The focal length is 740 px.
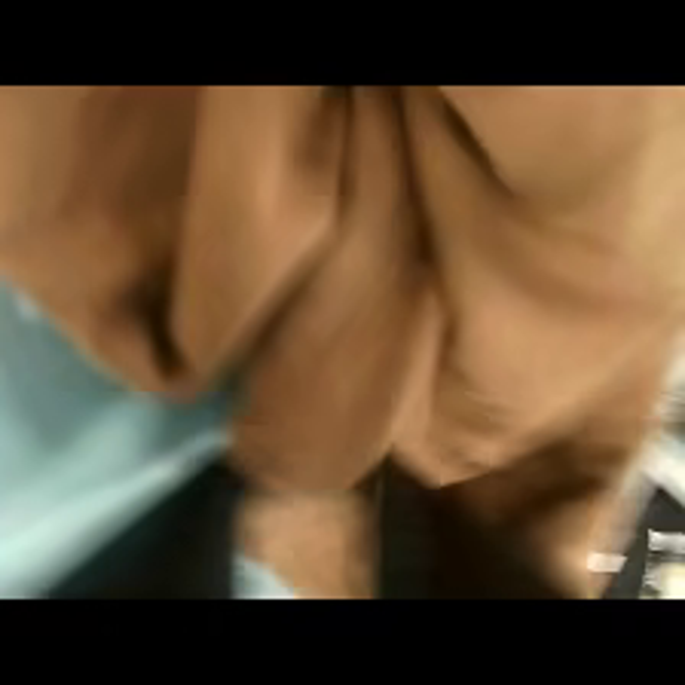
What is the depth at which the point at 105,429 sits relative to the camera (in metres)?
0.15

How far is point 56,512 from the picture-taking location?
14.7 centimetres

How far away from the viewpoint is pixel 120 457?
152mm

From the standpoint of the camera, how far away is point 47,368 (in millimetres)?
130

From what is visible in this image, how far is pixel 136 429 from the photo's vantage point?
15.1cm

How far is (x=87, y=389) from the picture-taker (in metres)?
0.14

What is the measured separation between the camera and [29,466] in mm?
138

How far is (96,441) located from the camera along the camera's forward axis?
146 millimetres
